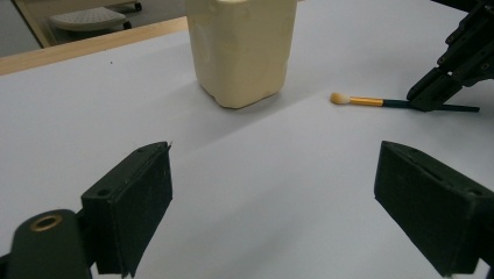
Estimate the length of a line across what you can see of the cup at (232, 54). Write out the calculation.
Real size: about 9.7 cm
Edge pixels: (192, 54), (289, 54)
Size in the image = 289 - 192 = 97 px
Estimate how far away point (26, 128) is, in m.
0.242
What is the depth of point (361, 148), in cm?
23.4
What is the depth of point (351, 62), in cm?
33.7
